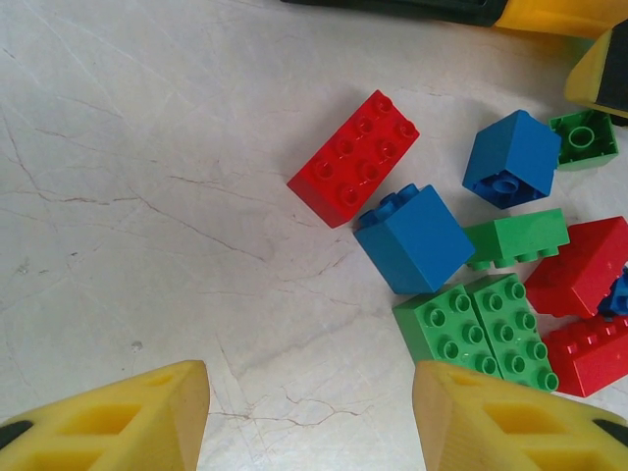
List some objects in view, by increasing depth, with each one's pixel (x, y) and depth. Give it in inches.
1. blue toy brick: [411, 237]; 6.6 in
2. red toy brick: [336, 183]; 6.8 in
3. green toy brick: [444, 326]; 7.0 in
4. green toy brick: [503, 242]; 7.3 in
5. yellow black plastic object: [600, 80]; 7.4 in
6. green toy brick: [499, 304]; 7.4 in
7. red toy brick: [587, 356]; 7.5 in
8. blue toy brick: [513, 161]; 7.7 in
9. red toy brick: [574, 282]; 7.8 in
10. blue toy brick: [615, 303]; 8.7 in

